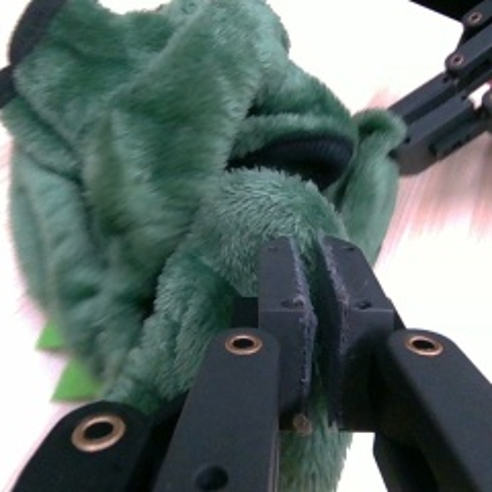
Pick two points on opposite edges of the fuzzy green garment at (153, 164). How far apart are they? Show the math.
Physical size ~ 12.2 cm
Edges: (19, 258), (295, 66)
Size in the image = sqrt((295 - 19)**2 + (258 - 66)**2) = 336 px
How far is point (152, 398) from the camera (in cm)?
11.1
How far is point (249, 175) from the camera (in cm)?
13.5
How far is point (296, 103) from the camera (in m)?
0.157
